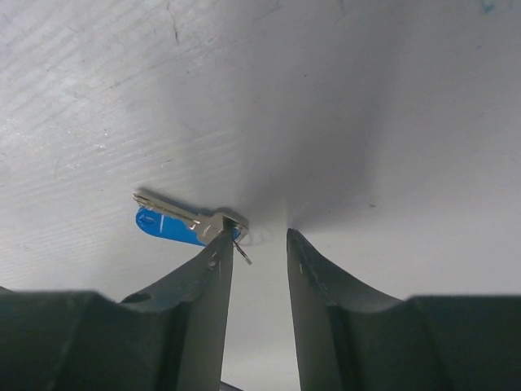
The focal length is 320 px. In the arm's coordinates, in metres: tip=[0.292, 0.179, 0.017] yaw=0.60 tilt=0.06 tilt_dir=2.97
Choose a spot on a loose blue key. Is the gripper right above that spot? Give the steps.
Loose blue key: at (167, 226)
Where the gripper would land: (259, 227)
Gap right in the image ≈ -0.044 m
Gap up in the image ≈ 0.002 m
Image right, in the arm's axes = (cos(yaw), sin(yaw)) = (cos(0.60), sin(0.60)) = (0.825, 0.565)
Image up, in the arm's axes = (-sin(yaw), cos(yaw)) = (-0.565, 0.825)
Move = gap right · image right + gap up · image up = -0.044 · (0.825, 0.565) + 0.002 · (-0.565, 0.825) = (-0.037, -0.023) m
Target = tip + move = (0.292, 0.179) + (-0.037, -0.023) = (0.255, 0.156) m
Distance to move = √((-0.037)² + (-0.023)²) = 0.044 m
Lined up (within 0.02 m)? 0.044 ≥ 0.02, so no
